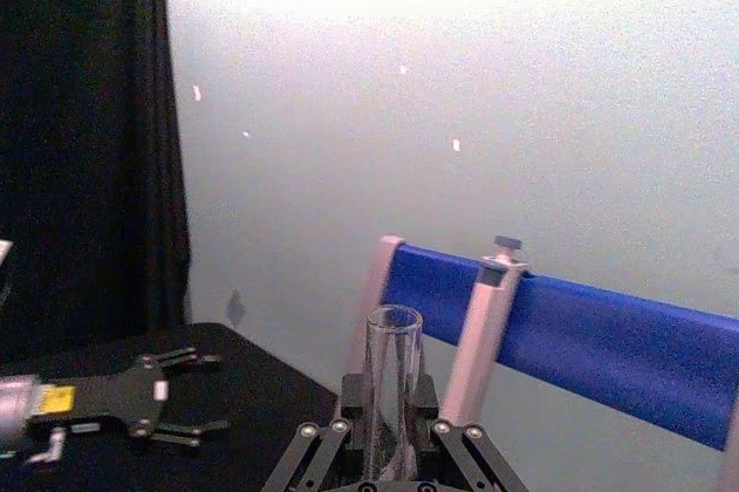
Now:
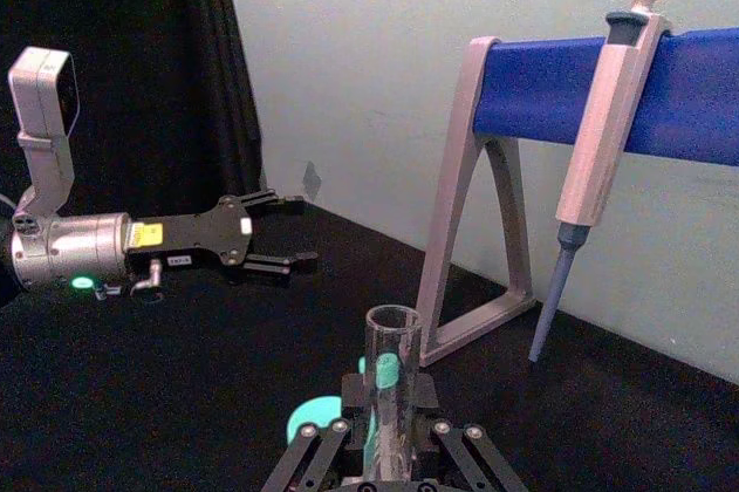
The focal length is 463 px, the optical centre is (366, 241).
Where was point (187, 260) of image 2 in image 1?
[95, 427]
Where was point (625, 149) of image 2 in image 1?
[497, 360]
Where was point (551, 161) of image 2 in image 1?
hidden
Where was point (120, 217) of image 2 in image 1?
[28, 380]
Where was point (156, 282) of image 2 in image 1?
[55, 455]
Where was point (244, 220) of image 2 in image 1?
[159, 384]
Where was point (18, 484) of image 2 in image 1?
out of view
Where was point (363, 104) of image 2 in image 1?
[291, 250]
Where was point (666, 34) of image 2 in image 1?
[525, 275]
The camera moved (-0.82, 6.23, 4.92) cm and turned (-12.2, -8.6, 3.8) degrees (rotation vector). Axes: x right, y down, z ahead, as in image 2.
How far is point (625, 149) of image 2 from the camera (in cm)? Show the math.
In image 1: (497, 360)
Lens distortion: small
Corrected for the turn = (497, 360) rotated by (12.2, 8.6, -3.8) degrees = (576, 251)
Parallax in y = 251 - 149 = 102 px
Pixels from centre = 251 - 241 = 10 px
Depth = (focal length * move down - pixels from centre * move ahead) / parallax = (463 * 6.23 - 10 * 4.92) / 102 = (2884.49 - 49.2) / 102 = 2835.29 / 102 = 27.8 cm
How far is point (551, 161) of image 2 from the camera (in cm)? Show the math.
In image 1: hidden, so can't triangulate
Depth ≈ 45.7 cm
